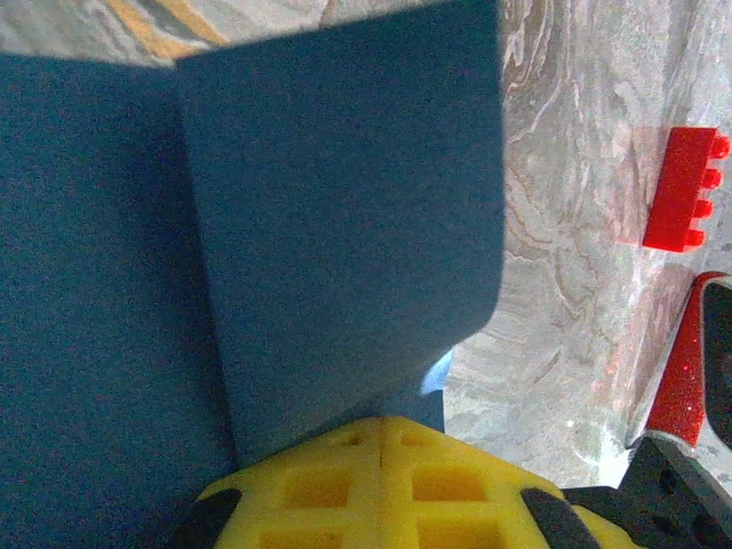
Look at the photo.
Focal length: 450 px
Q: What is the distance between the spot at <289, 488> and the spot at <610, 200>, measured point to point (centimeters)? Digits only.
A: 17.0
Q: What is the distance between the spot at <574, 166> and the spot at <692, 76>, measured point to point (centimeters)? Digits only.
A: 16.0
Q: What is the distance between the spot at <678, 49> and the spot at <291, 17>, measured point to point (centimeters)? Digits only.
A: 22.1
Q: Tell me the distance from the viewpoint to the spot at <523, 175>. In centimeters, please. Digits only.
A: 11.8
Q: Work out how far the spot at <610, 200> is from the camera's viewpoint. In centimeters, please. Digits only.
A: 18.2
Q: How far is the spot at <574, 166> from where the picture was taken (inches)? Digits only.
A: 5.7
